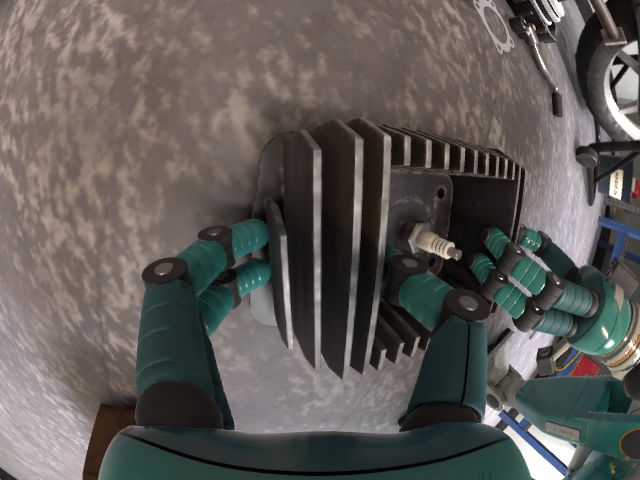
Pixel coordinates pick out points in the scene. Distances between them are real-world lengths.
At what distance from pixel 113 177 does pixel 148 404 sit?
151mm

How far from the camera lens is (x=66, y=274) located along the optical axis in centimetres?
11.3

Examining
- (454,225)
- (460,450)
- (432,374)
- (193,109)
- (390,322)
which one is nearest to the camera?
(460,450)

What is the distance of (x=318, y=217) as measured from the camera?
0.306ft

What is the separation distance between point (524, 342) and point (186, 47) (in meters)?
0.935

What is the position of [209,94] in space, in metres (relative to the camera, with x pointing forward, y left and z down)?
(0.122, 0.069, -0.091)

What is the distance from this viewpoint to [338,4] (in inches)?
4.84

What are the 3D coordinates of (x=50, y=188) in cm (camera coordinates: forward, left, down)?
(9.3, 19.4, -3.7)

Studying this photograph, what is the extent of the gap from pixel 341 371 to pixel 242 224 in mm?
90

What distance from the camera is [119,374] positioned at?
14.8 centimetres

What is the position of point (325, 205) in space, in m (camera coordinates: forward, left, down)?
(0.113, -0.003, -0.016)

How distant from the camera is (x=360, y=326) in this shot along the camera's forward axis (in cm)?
11.6

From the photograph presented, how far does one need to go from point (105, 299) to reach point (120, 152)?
0.360 ft

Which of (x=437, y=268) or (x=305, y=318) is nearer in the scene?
(x=305, y=318)

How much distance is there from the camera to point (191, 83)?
11.5 centimetres

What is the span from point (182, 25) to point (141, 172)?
10.4 cm

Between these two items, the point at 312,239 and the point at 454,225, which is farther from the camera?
the point at 454,225

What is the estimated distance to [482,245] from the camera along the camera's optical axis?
0.158m

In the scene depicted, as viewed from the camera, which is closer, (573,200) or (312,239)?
(312,239)

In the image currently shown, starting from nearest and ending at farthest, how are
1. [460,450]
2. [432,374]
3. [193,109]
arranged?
[460,450], [432,374], [193,109]

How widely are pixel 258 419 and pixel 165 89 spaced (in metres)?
0.318

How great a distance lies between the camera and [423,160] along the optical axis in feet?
0.302

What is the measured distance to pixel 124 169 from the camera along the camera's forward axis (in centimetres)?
11.6
